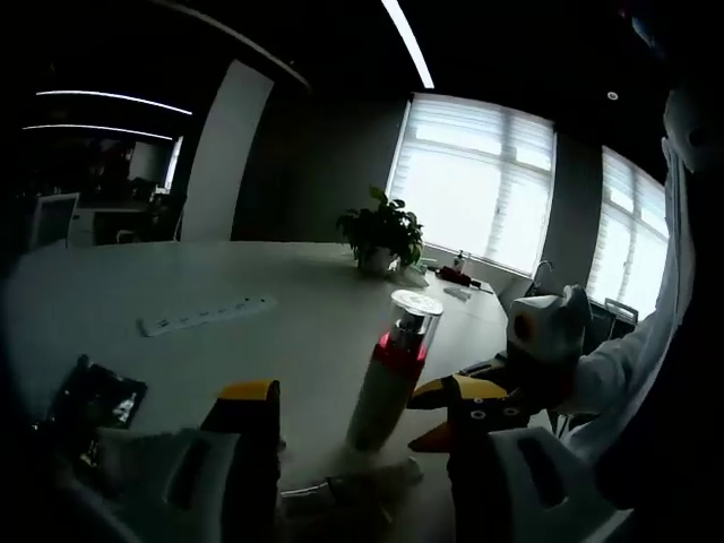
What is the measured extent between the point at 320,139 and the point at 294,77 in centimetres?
100.2

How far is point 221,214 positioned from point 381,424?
2899 mm

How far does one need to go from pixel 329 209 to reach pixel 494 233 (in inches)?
73.58

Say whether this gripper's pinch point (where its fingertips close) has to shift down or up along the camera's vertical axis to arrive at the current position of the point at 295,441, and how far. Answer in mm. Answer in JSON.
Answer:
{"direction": "down", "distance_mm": 114}

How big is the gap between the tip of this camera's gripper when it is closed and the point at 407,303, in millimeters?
56

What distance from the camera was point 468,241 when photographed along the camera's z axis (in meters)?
2.259

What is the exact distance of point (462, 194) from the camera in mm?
2243

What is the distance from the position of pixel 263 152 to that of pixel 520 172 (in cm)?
326.5

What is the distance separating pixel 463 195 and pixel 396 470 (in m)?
2.496

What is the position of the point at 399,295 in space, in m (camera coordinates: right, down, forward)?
(0.025, 0.018, 0.174)

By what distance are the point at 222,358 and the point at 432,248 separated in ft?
7.545

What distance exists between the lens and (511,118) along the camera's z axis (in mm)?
1890

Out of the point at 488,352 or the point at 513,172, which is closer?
the point at 488,352

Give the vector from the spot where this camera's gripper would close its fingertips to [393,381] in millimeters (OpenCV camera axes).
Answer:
(22, 28, 31)

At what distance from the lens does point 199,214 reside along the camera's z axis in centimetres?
210.7

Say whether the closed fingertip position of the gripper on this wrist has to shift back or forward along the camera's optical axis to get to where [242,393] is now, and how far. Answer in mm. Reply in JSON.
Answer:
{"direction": "back", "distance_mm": 43}

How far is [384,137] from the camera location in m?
2.429

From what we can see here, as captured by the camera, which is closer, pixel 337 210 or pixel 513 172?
pixel 513 172

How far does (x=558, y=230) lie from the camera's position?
1.790 metres

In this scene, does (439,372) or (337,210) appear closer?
(439,372)

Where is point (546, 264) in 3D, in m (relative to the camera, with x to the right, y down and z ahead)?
(1.758, -0.069, 1.817)

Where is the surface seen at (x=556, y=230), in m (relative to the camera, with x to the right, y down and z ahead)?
(1.915, -0.413, 1.801)

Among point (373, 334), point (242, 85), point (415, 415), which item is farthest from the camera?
point (242, 85)

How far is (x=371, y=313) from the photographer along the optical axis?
56.5cm

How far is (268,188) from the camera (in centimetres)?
297.2

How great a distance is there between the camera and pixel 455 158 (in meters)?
2.234

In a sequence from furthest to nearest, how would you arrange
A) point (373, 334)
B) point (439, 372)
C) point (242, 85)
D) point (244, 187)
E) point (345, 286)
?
point (244, 187) → point (242, 85) → point (345, 286) → point (373, 334) → point (439, 372)
